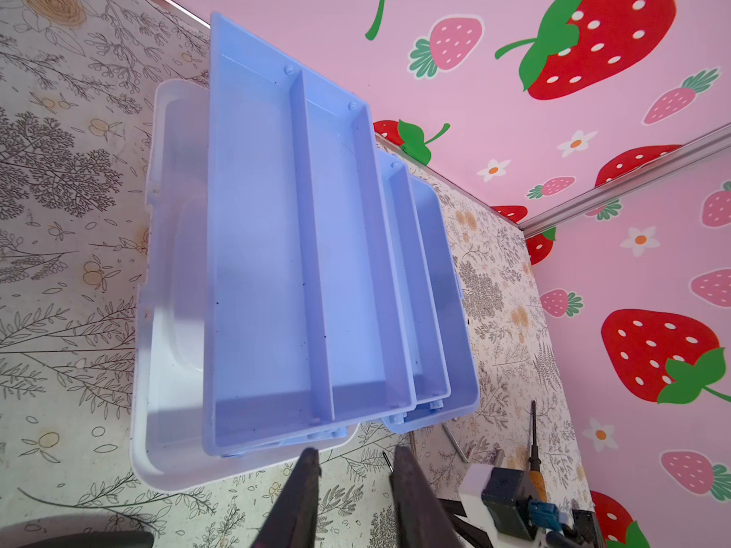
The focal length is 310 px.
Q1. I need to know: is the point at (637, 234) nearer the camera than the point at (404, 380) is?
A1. No.

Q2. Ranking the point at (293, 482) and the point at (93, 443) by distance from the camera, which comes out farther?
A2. The point at (93, 443).

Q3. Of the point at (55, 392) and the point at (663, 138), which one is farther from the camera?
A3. The point at (663, 138).

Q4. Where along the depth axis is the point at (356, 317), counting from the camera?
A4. Roughly 21.0 cm.

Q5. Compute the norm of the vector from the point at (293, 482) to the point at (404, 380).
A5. Roughly 13.1 cm.

